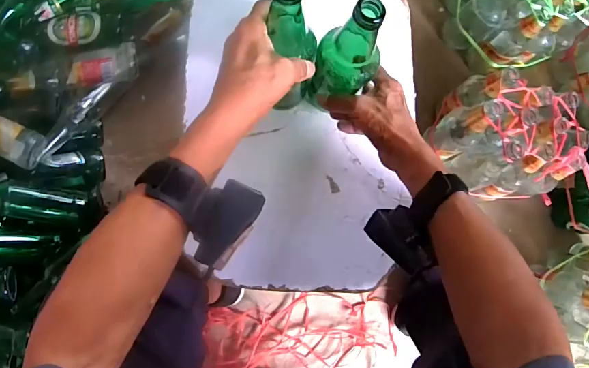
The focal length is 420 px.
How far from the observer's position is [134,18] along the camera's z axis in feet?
2.38

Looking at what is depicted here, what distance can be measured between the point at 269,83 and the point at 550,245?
0.81 meters

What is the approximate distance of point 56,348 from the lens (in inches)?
8.95

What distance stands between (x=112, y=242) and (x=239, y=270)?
304 millimetres

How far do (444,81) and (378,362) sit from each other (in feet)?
1.93

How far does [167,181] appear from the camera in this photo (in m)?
0.30

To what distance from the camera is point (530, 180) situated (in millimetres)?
650

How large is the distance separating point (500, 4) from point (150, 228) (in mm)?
707

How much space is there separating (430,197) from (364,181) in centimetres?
21.6

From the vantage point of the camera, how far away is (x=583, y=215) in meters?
0.72

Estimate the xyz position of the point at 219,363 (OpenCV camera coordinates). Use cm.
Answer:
(-13.2, 34.5, 74.5)

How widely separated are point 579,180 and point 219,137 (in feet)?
2.49

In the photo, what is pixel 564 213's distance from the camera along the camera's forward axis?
80.0 centimetres

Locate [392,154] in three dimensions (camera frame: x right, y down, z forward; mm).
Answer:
(99, -29, 412)

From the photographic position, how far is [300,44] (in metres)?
0.40

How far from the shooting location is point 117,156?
78.1 cm

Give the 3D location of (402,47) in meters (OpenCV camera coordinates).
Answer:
(0.164, -0.196, 0.579)

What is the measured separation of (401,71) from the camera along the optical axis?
1.887 feet
